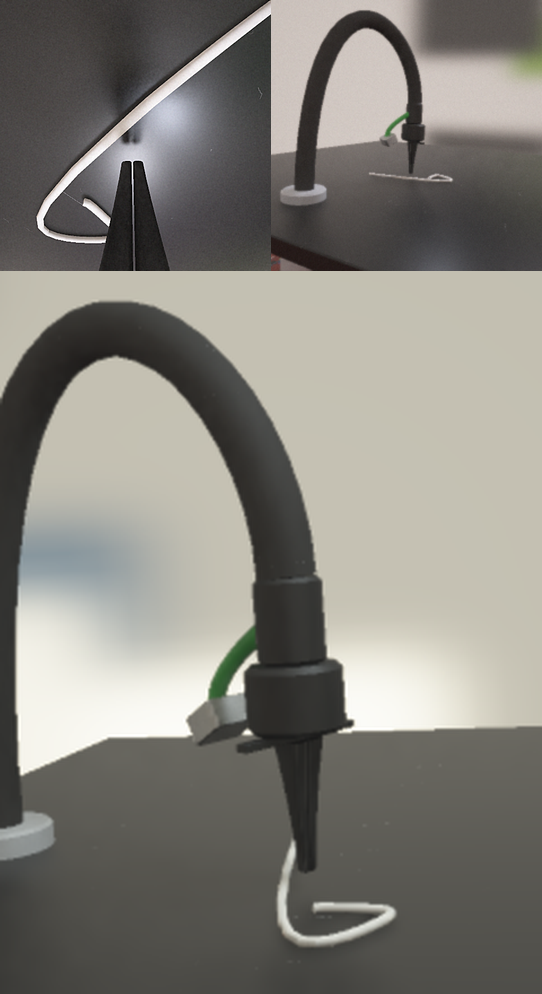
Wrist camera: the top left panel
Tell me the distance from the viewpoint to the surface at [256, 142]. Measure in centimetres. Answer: 12.3
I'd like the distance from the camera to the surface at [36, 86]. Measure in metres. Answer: 0.100
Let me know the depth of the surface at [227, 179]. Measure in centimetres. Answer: 13.8
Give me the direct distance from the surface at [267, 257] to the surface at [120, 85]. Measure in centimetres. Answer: 33.4
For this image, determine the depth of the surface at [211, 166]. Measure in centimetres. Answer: 13.1
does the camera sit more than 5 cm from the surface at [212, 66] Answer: Yes.
